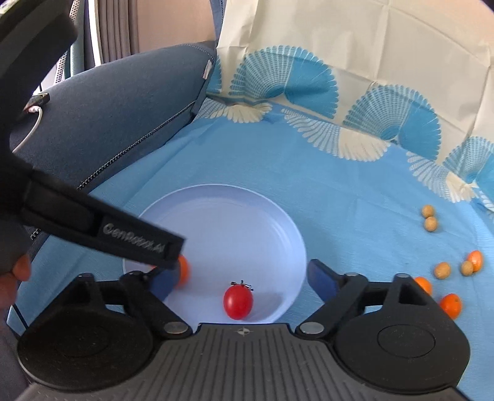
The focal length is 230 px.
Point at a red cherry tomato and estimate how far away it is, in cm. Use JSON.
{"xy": [237, 299], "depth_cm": 18.1}
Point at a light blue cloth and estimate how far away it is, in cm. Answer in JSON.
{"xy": [355, 213], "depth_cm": 32.4}
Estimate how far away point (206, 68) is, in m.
0.480
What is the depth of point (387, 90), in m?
0.404
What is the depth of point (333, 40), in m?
0.389
